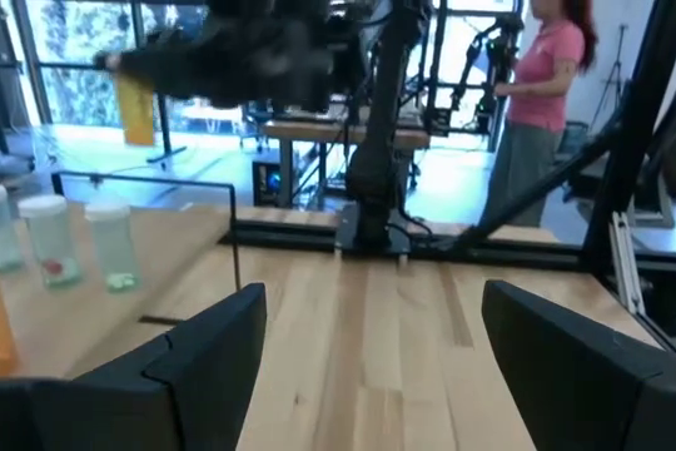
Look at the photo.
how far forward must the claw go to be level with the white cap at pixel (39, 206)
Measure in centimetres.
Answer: about 15.8cm
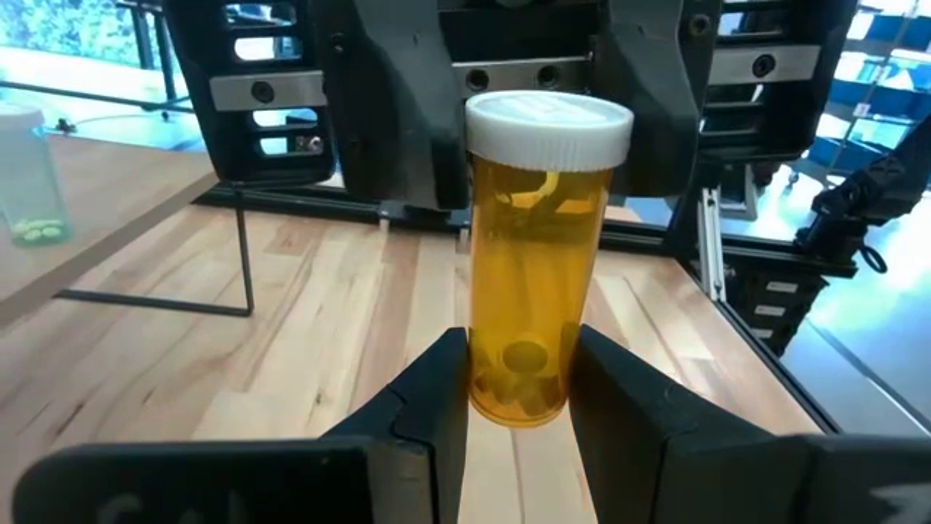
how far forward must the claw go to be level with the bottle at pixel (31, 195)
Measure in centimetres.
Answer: about 11.8cm
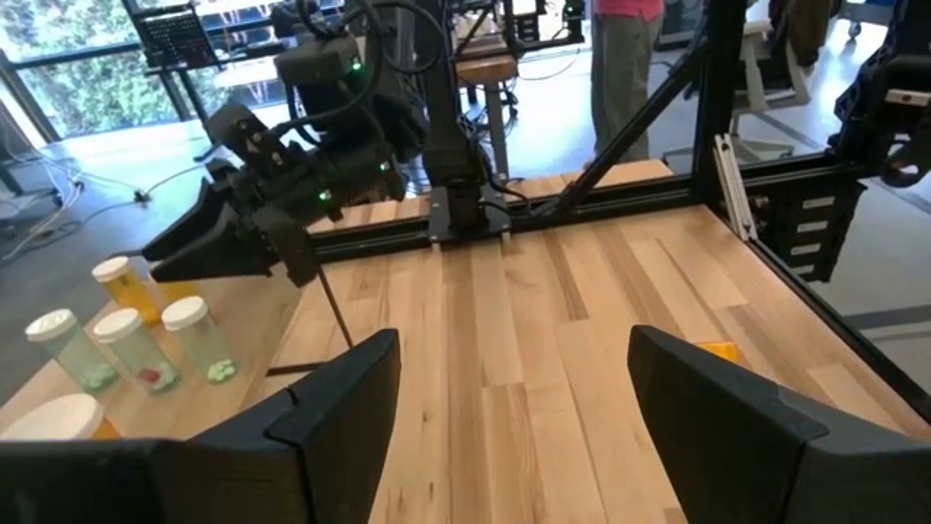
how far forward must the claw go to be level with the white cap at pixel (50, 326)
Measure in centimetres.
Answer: about 18.5cm
